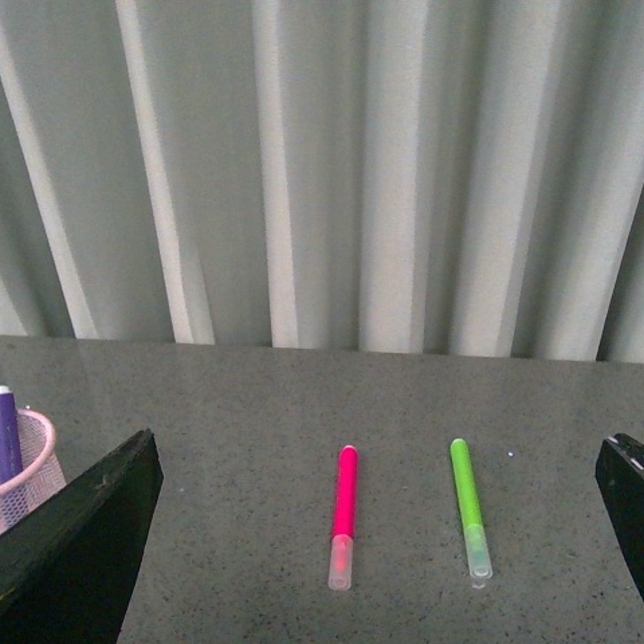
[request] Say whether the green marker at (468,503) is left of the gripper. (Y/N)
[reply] N
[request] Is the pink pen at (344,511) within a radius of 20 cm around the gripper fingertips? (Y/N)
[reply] N
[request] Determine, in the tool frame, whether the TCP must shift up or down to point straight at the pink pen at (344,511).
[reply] down
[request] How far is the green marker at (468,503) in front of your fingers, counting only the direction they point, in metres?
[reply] 0.218 m
